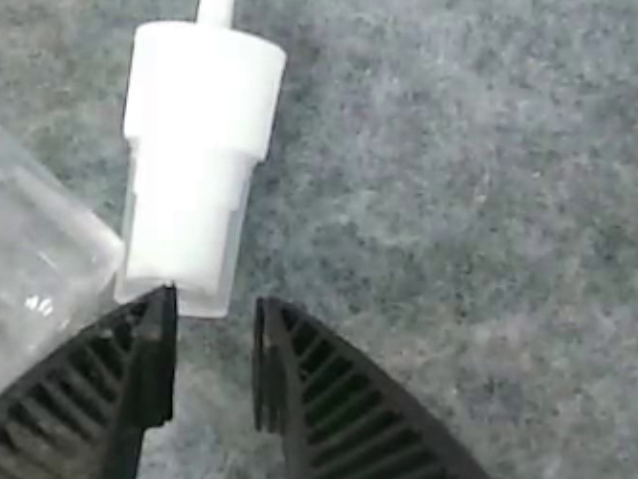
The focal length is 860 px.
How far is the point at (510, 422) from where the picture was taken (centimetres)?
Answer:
In camera coordinates, the point at (510, 422) has a depth of 14.2 cm.
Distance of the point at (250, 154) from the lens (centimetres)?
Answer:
In camera coordinates, the point at (250, 154) has a depth of 12.8 cm.
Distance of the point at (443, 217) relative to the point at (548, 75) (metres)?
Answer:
From the point at (548, 75) to the point at (443, 217) it is 0.030 m.
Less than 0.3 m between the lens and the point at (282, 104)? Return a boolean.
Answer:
true
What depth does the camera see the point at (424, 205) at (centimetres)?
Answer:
The distance between the lens and the point at (424, 205) is 14.3 cm.
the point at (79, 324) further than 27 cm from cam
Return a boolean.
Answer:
false
